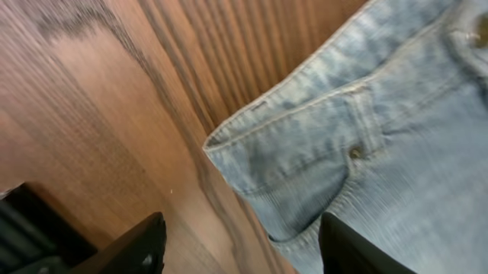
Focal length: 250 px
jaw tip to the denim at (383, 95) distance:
0.129 meters
